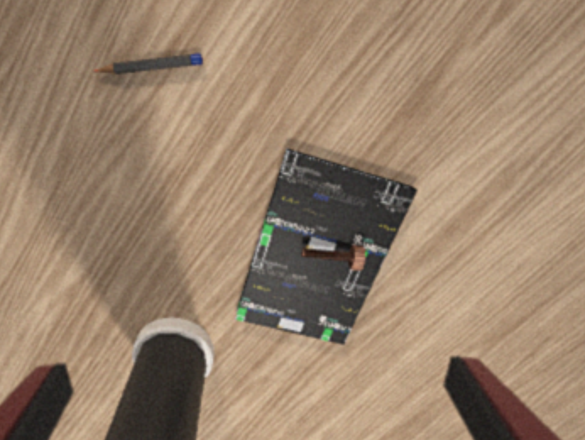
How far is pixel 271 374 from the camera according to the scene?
49.8cm

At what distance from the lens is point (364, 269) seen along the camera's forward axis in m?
0.44

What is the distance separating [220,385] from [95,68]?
35.6cm

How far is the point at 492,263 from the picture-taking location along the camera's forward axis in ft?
1.52

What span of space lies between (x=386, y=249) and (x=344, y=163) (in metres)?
0.09

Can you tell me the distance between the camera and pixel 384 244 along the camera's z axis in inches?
16.96

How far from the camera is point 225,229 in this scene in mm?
428

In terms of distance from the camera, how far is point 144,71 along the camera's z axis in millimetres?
374

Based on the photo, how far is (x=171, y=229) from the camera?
1.390 ft

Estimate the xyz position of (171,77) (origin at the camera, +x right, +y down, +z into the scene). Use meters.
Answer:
(-0.102, -0.116, 0.377)

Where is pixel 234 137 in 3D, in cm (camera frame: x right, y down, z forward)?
(-5.3, -7.0, 39.8)

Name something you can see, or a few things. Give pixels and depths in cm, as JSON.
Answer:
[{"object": "pencil", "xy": [153, 65], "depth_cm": 36.5}, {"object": "bolt", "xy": [349, 258], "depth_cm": 41.5}, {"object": "book", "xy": [325, 222], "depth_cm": 41.8}]

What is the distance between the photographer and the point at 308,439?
0.54 metres
